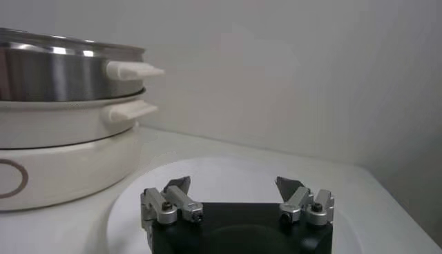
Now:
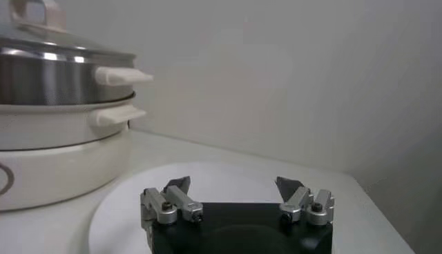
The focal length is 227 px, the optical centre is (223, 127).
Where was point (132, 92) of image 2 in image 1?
[142, 88]
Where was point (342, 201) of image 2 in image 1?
[359, 195]
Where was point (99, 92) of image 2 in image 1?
[110, 87]
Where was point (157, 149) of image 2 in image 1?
[167, 145]
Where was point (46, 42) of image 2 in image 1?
[56, 36]
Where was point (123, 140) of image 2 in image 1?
[135, 136]
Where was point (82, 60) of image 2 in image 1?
[91, 54]
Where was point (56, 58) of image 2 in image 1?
[65, 52]
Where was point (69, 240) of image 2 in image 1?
[85, 239]
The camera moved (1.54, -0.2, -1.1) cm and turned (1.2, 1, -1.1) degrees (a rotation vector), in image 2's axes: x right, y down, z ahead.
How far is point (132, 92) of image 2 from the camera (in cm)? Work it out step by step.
In image 1: (142, 88)
Lens distortion: small
With the camera's turn undone = (142, 88) rotated by (-1.2, -1, 1.1) degrees = (139, 91)
Parallax in x = 139 − 132 = 7 px, too small to triangulate
Depth ≈ 40.8 cm
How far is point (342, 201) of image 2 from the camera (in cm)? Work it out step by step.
In image 1: (359, 195)
Lens distortion: small
With the camera's turn undone = (359, 195) rotated by (-1.2, -1, 1.1) degrees = (353, 202)
Parallax in x = 353 − 342 = 11 px
Pixels from centre = 353 − 223 = 130 px
Depth = (focal length × move right − pixels from centre × move ahead) / parallax = (227 × 1.54 − 130 × (-1.1)) / 11 = (349.58 − (-143)) / 11 = 492.58 / 11 = 44.8 cm
